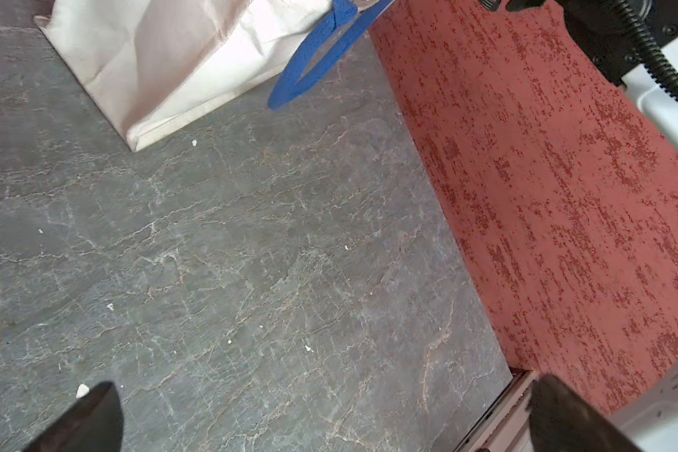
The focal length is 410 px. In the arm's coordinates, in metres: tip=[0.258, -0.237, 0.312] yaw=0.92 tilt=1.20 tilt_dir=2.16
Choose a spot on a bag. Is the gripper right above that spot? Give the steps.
Bag: pixel (157, 3)
Going straight down, the gripper lands at: (46, 448)
Gap right in the image ≈ -0.041 m (as if seen from straight overhead; perspective puts the point's pixel right of the landing spot)
Gap up in the image ≈ 0.290 m
Image right, in the arm's axes = (cos(yaw), sin(yaw)) = (cos(0.92), sin(0.92)) = (0.606, 0.796)
Image up, in the arm's axes = (-sin(yaw), cos(yaw)) = (-0.796, 0.606)
Move = gap right · image right + gap up · image up = -0.041 · (0.606, 0.796) + 0.290 · (-0.796, 0.606) = (-0.256, 0.143) m
Target = tip + move = (0.258, -0.237) + (-0.256, 0.143) = (0.002, -0.094) m
Distance to move = √((-0.256)² + 0.143²) = 0.293 m
Lined up (within 0.02 m)? 0.293 ≥ 0.02, so no
